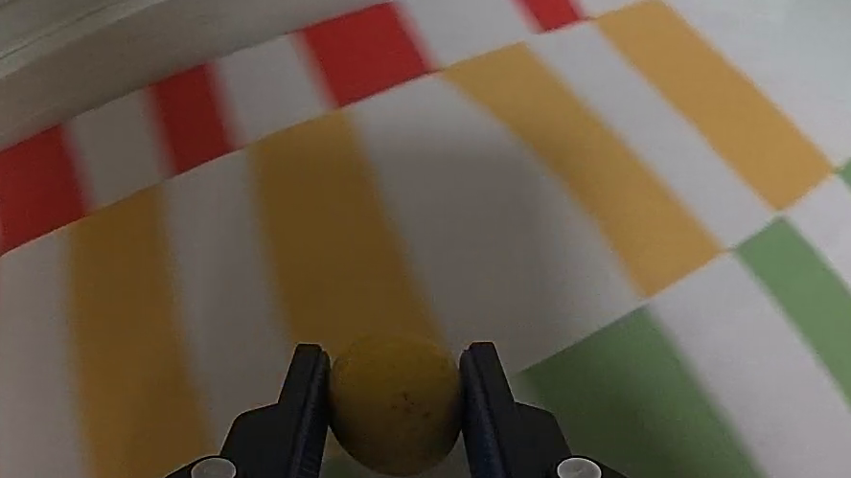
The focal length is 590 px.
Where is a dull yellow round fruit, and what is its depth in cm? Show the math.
Location: (396, 402)
Opposite edges: (332, 408), (460, 404)
Size in the image = √((460 - 332)² + (408 - 404)²) = 128 px
True size ≈ 2.4 cm
Distance from the camera = focal length × true size / size in the image = 590 × 2.4 / 128 = 11.1 cm
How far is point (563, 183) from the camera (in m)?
0.175
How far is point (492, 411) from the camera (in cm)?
9.5
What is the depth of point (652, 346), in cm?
13.9
